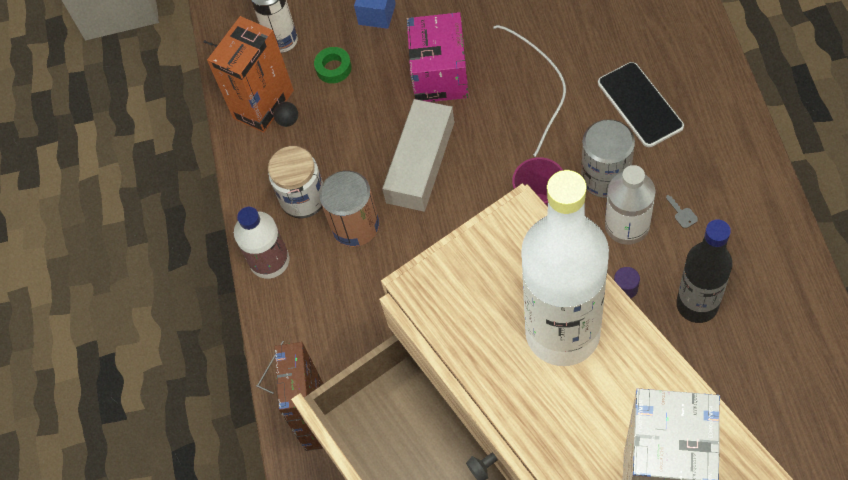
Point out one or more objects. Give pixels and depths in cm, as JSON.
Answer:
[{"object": "ball", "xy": [285, 114], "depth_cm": 184.3}]

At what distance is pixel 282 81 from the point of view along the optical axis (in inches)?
73.08

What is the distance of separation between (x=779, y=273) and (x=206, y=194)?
1598mm

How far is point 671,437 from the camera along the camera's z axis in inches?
37.18

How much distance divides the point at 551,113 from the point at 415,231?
291mm

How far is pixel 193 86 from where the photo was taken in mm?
3031

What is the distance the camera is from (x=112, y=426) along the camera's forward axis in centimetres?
263.3

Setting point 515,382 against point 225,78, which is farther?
point 225,78

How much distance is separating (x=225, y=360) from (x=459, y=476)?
1451 millimetres

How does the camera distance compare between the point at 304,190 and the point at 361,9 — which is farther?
the point at 361,9

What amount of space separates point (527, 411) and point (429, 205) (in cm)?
67.2

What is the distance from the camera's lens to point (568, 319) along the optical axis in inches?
42.07

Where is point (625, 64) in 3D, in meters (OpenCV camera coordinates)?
(0.319, -0.278, 1.859)

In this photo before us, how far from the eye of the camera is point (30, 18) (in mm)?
3184

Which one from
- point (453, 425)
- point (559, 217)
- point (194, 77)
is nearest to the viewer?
point (559, 217)

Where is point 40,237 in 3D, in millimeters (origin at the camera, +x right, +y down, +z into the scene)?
(-939, -6, 2872)

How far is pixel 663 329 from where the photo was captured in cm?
166.1

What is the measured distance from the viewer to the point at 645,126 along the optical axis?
180.3cm
